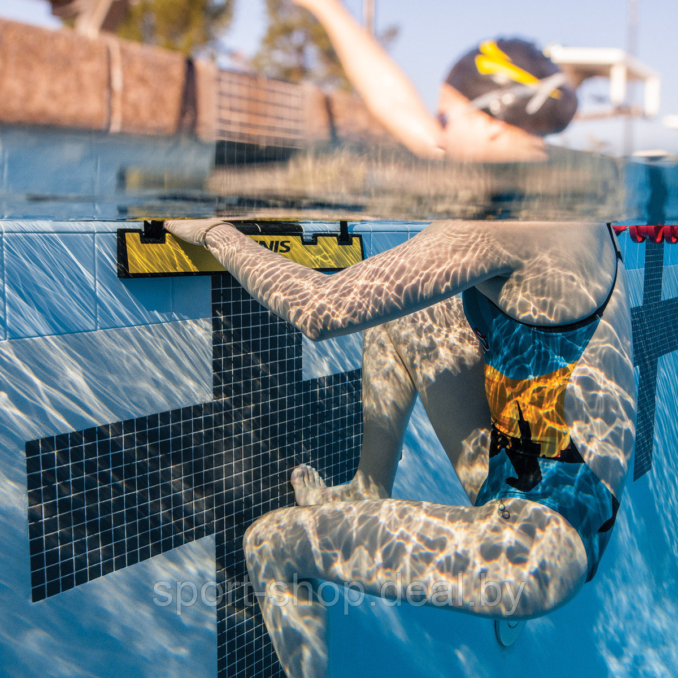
how far between the yellow backstroke start wedge seen at 201,262 and the blue and orange swimsuit seen at 538,419
Tell me briefly.
Answer:
Close to 3.1 feet.
Of the two, the yellow backstroke start wedge and the black swim cap, which is closest to the camera? Tell me briefly.
Answer:
Closer: the black swim cap
the blue and orange swimsuit further than 4.9 feet from cam
Reply YES or NO.
Answer:
YES
I'd like the distance from the camera to the spot at 630,24. Answer in a sentence.
Answer:
Its depth is about 4.1 feet.
Does the spot at 275,6 lie farther from the camera than the spot at 220,338? Reply YES or NO.
Answer:
NO
Quick check: how far is the black swim cap seen at 515,85 from the spot at 231,87? Tell me briefly.
Answer:
1.3 feet
Find the depth of the spot at 231,87. Answer in a sentence.
Answer:
The camera is 4.2 feet from the spot at 231,87.
dist the spot at 220,338 to the spot at 630,24? Tell me briefly.
Answer:
Looks like 4.8 feet.
